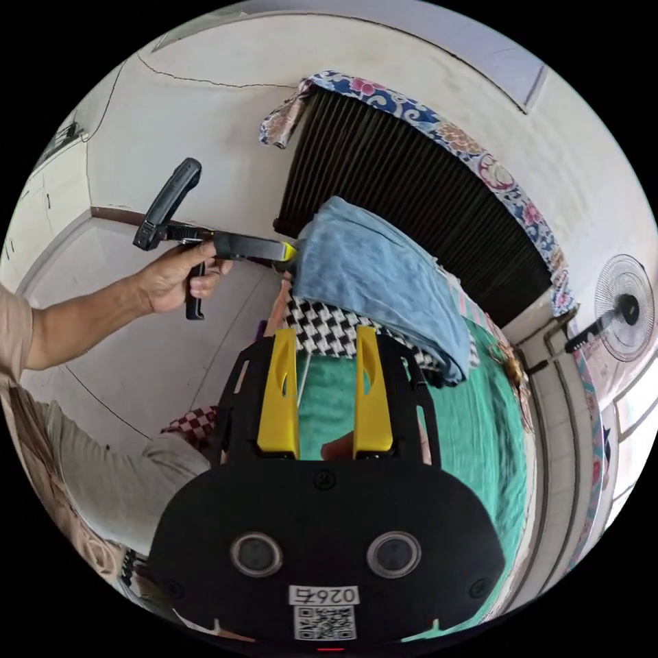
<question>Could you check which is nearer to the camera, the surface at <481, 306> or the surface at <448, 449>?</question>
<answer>the surface at <448, 449></answer>
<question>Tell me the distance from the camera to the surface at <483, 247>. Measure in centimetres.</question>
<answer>64.8 cm</answer>
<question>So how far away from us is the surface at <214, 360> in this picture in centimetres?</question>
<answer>80.9 cm</answer>
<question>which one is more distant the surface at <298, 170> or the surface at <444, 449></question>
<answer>the surface at <298, 170></answer>
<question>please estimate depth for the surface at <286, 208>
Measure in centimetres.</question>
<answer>73.1 cm</answer>
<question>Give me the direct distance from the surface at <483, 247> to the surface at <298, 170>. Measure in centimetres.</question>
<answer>85.2 cm</answer>
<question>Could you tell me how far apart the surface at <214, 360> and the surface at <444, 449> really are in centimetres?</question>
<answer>94.5 cm</answer>
